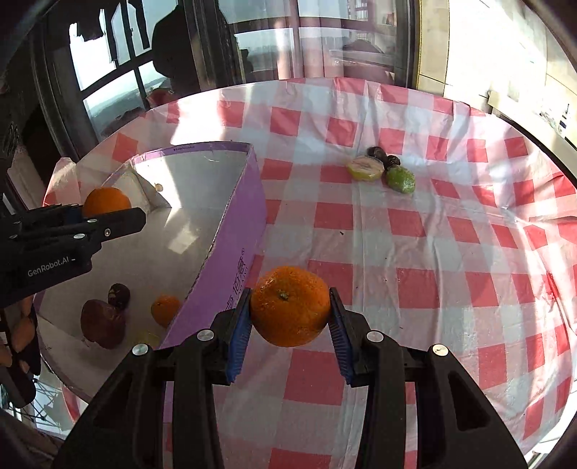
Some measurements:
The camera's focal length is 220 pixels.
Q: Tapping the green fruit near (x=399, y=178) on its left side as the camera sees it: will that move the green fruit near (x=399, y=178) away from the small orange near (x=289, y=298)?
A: Yes.
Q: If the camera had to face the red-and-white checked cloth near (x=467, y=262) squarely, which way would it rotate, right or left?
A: Right.
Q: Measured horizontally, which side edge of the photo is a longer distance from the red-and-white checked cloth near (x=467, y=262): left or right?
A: Left.
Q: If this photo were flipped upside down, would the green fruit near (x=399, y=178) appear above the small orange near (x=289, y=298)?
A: No.
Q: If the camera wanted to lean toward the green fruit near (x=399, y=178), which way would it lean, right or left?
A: Right.
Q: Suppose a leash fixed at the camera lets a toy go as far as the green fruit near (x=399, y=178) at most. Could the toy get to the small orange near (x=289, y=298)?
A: Yes.
